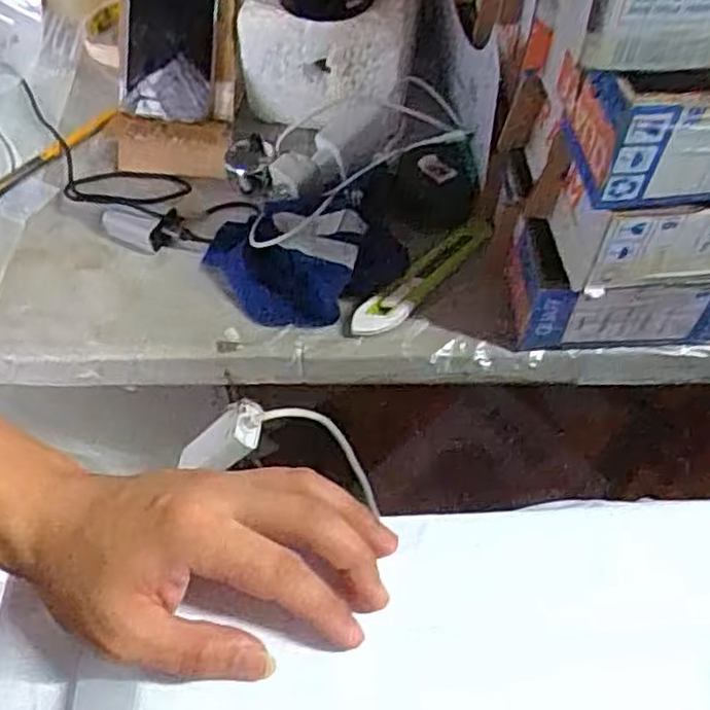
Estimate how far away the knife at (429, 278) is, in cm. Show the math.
Edge pixels: (353, 336), (489, 224)
Physical size across the line of sight ≈ 13.8 cm
Size in pixels = √((489 - 353)² + (336 - 224)²) = 176 px
Focal length ≈ 750 px
Distance = focal length × physical size / size in pixels = 750 × 13.8 / 176 = 58.8 cm
